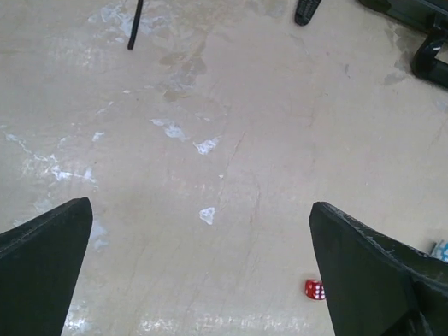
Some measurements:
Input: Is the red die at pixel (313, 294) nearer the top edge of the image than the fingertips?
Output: No
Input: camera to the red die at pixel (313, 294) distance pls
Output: 39.0 cm
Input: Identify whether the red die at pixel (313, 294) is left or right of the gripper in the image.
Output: Right
